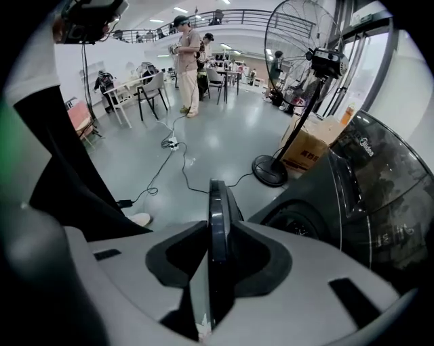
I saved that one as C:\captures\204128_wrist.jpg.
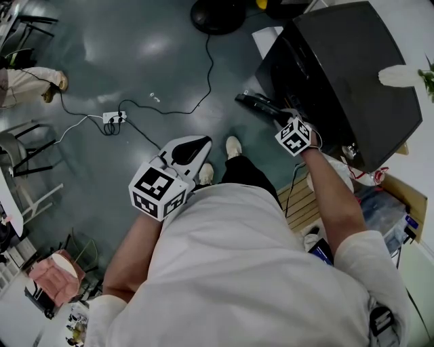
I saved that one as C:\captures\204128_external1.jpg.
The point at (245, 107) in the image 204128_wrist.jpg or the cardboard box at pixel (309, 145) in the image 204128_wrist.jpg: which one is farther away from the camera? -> The point at (245, 107) in the image 204128_wrist.jpg.
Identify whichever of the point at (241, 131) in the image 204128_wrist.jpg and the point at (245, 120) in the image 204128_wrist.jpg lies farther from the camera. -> The point at (245, 120) in the image 204128_wrist.jpg.
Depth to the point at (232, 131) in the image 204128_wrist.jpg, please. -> Around 1.47 m.
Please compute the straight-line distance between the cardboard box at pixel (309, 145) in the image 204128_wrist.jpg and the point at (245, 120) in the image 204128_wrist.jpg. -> Around 1.27 m.
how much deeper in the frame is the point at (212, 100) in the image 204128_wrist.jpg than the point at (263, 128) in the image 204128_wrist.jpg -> Around 0.66 m.
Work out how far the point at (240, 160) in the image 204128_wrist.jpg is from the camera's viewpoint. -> Around 1.13 m.
